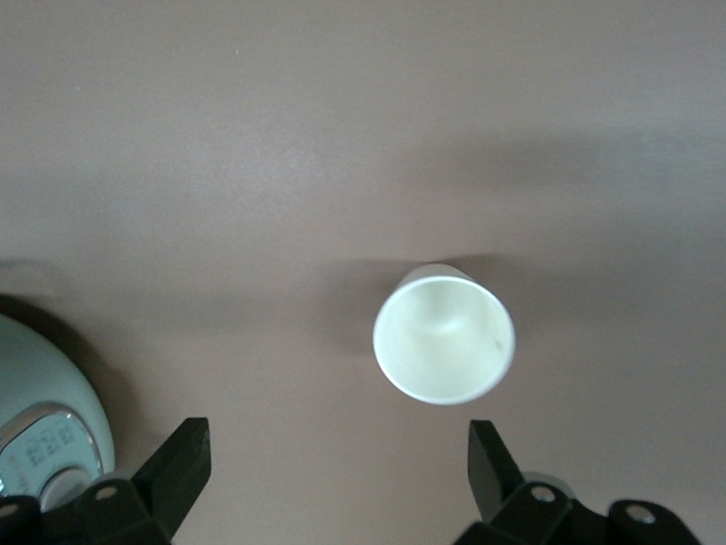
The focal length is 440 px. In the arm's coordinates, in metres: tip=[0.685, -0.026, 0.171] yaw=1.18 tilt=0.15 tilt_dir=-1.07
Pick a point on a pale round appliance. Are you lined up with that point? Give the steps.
Pale round appliance: pixel (40, 413)
Spot straight below the gripper: (374, 312)
Error right in the picture ≈ -0.228 m
Error up in the picture ≈ -0.054 m
Picture right, in the arm's axes = (cos(yaw), sin(yaw)) = (cos(1.18), sin(1.18)) = (0.381, 0.925)
Picture up, in the arm's axes = (-sin(yaw), cos(yaw)) = (-0.925, 0.381)
Move = error right × picture right + error up × picture up = -0.228 × (0.381, 0.925) + (-0.054) × (-0.925, 0.381) = (-0.037, -0.231) m
Target = tip + move = (0.685, -0.026) + (-0.037, -0.231) = (0.648, -0.257) m
Distance to move = √((-0.037)² + (-0.231)²) = 0.234 m
Lined up (within 0.02 m)? 0.234 ≥ 0.02, so no
